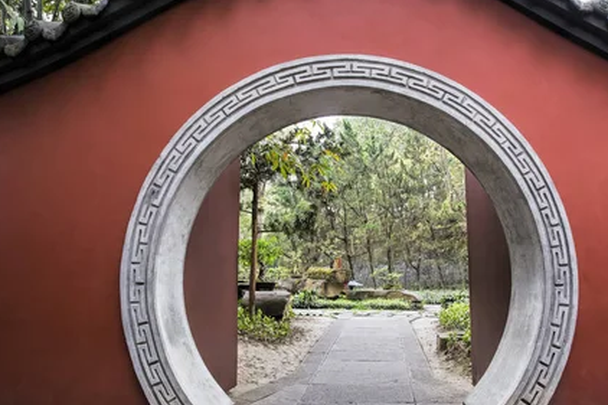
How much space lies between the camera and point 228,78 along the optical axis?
9.42ft

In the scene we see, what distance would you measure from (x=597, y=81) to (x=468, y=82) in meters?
0.83

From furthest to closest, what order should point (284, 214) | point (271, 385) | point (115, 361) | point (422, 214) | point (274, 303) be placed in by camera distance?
point (422, 214) → point (284, 214) → point (274, 303) → point (271, 385) → point (115, 361)

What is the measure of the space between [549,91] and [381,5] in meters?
1.24

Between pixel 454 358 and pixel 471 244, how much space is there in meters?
2.29

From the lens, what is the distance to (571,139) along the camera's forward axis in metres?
2.57

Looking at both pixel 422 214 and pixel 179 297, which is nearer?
pixel 179 297

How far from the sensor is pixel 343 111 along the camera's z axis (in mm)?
3253

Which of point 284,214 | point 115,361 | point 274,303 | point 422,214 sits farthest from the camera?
point 422,214

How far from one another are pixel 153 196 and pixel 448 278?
19.2 meters

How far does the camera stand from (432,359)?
600 cm

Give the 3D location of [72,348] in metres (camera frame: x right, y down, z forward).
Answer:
(-1.44, 0.92, 2.74)

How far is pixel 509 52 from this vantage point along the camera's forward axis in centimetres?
269

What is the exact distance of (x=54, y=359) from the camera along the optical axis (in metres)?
2.76

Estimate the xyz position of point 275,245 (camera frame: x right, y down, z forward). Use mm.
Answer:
(-691, 1139, 10923)

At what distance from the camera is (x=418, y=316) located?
1138 cm

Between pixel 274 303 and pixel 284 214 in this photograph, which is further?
pixel 284 214

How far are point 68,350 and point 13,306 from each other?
492 millimetres

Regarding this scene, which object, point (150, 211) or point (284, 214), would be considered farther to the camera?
point (284, 214)

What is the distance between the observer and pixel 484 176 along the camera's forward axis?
2845 mm

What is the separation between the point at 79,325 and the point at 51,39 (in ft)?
5.84

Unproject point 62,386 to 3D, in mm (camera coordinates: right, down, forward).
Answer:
(-1496, 1161, 2718)

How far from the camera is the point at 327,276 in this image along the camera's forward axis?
1579 centimetres
